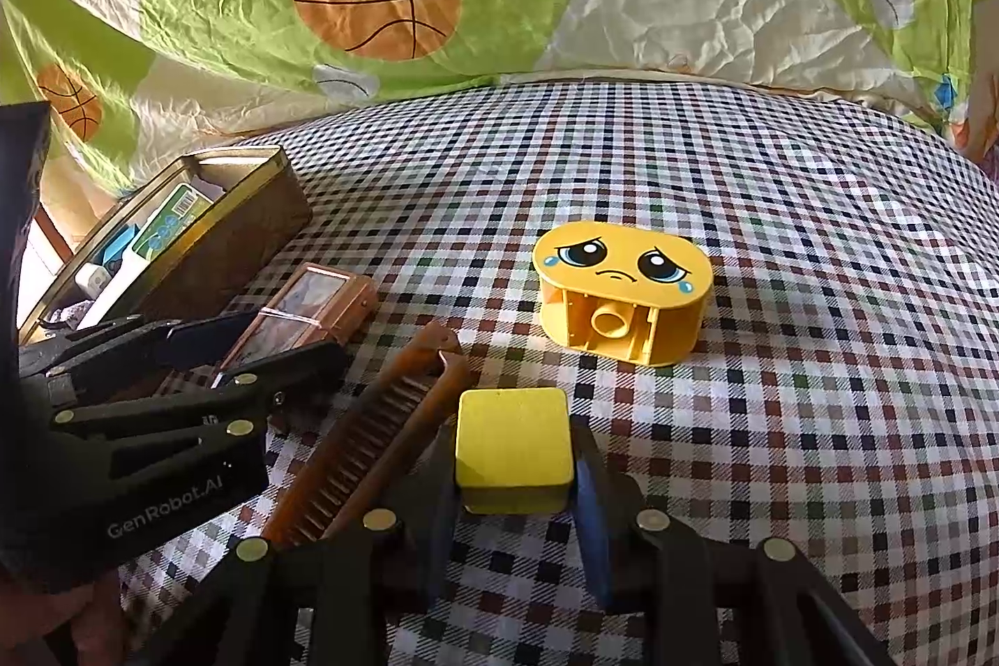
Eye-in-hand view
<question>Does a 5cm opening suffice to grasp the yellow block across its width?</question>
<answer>Yep</answer>
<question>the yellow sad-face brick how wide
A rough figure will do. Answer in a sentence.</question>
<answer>It's about 6cm across.</answer>
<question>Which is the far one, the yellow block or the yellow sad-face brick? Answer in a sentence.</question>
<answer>The yellow sad-face brick is further.</answer>
